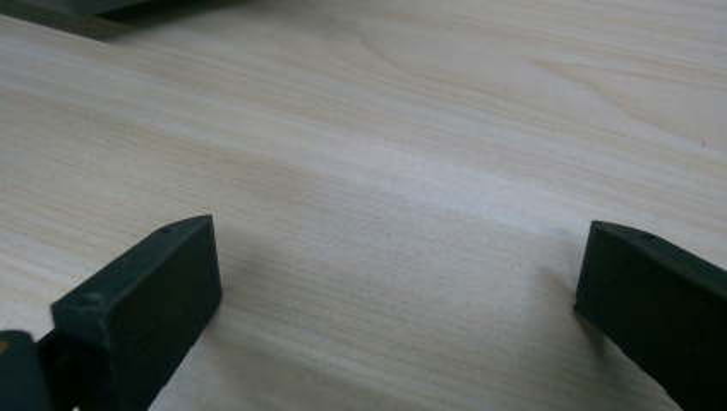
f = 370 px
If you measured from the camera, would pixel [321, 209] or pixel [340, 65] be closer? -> pixel [321, 209]
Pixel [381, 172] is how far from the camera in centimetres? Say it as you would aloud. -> twelve centimetres
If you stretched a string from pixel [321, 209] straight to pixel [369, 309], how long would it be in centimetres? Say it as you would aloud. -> three centimetres
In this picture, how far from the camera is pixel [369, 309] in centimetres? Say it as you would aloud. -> ten centimetres
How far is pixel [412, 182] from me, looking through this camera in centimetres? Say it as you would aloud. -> eleven centimetres
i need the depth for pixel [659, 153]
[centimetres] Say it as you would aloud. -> twelve centimetres
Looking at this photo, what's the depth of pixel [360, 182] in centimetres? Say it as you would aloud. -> eleven centimetres
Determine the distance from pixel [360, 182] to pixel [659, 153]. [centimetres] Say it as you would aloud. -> ten centimetres
